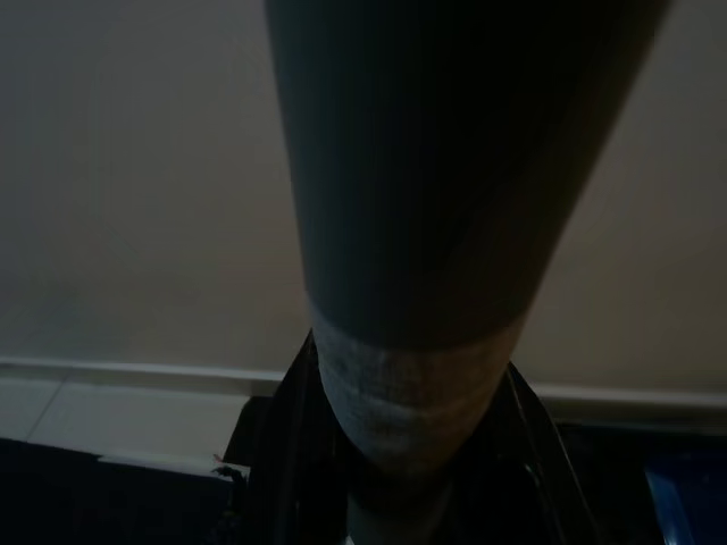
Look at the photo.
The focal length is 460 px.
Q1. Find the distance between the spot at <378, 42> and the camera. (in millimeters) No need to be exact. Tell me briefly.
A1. Roughly 41 millimetres.

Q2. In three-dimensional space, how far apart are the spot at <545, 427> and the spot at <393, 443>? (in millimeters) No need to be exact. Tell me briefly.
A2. Straight line: 23 millimetres.

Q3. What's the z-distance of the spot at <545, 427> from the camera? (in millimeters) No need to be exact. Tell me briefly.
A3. Looks like 67 millimetres.

